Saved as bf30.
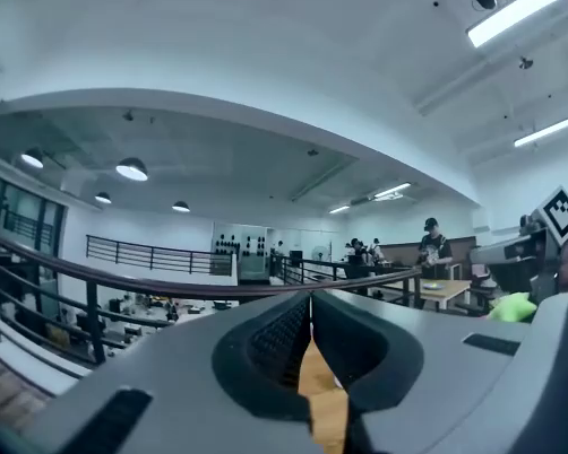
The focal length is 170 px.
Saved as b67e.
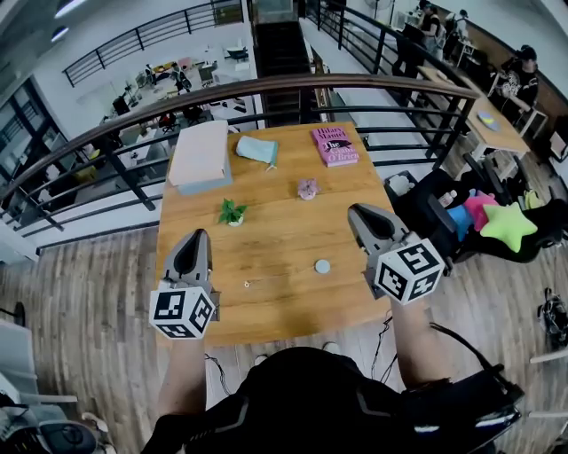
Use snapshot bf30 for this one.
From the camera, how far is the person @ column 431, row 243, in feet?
6 feet

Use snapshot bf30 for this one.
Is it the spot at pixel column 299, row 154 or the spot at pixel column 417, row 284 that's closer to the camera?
The spot at pixel column 417, row 284

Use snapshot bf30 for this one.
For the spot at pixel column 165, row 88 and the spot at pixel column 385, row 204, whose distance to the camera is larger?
The spot at pixel column 385, row 204

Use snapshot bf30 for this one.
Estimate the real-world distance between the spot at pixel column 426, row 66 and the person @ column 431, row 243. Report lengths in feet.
9 feet

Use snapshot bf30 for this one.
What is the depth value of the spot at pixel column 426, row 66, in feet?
4 feet

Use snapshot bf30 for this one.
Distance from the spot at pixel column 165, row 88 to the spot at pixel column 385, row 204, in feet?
20 feet

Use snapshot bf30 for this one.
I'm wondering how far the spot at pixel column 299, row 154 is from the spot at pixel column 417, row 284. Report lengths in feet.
11 feet

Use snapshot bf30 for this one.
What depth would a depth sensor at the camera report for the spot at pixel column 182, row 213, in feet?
18 feet

